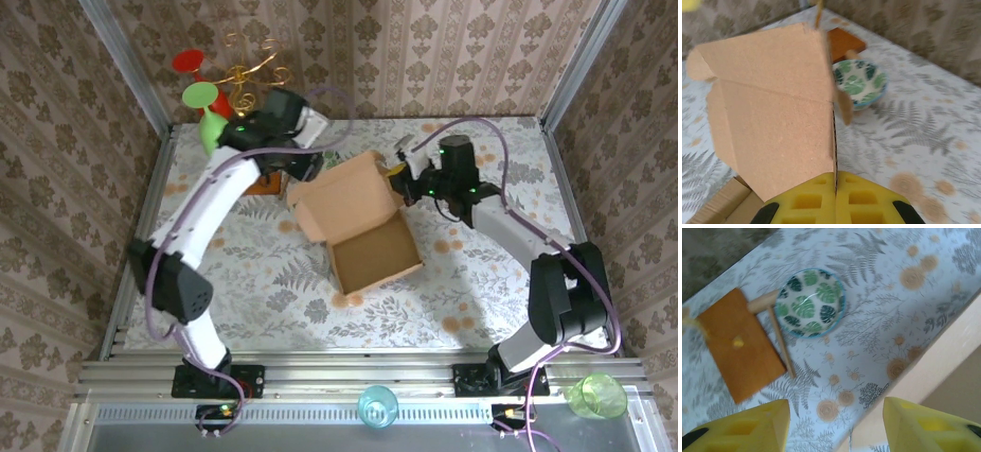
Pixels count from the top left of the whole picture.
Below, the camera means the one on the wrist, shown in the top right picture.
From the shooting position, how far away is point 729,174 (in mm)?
303

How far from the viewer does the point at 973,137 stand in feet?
0.999

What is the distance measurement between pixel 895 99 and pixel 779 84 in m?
0.303

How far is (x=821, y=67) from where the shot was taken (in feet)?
0.281

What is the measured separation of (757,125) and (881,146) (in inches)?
8.54

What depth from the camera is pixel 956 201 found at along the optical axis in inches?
9.82

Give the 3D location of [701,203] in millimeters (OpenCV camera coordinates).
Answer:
(-203, 141, 278)

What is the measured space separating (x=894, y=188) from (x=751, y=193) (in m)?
0.217

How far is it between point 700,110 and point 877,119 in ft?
1.255

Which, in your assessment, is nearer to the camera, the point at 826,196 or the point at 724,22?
the point at 826,196

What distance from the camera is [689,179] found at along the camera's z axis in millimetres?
303

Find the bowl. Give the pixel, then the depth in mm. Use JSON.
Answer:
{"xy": [862, 84], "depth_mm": 382}

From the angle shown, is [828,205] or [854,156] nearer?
[828,205]

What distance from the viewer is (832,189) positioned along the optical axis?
0.236 ft

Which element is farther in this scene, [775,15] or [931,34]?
[775,15]

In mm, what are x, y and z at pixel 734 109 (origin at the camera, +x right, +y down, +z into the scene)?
(-100, -2, 183)

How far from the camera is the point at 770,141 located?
152 millimetres

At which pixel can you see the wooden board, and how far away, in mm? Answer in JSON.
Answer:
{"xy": [843, 43], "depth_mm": 478}

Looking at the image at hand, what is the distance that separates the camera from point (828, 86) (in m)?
0.089

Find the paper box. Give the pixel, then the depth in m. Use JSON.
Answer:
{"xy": [775, 112], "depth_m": 0.134}
